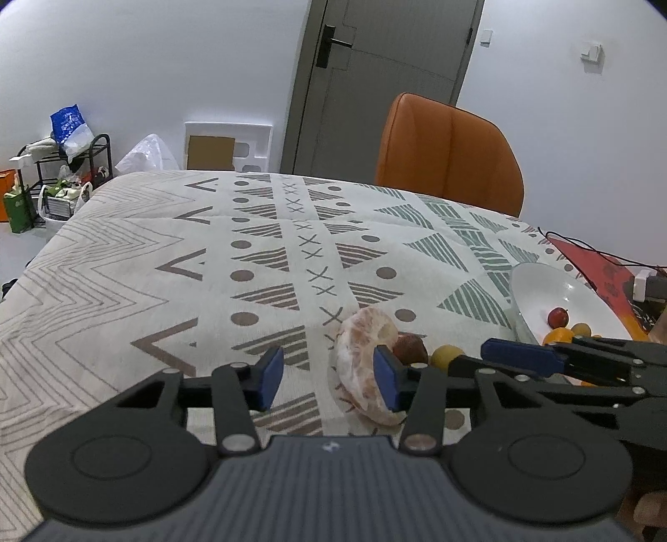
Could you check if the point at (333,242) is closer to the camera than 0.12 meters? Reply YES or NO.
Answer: NO
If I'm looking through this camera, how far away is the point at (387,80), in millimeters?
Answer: About 1360 millimeters.
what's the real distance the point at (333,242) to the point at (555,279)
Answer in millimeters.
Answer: approx 267 millimeters
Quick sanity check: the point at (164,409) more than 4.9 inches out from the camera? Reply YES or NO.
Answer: NO
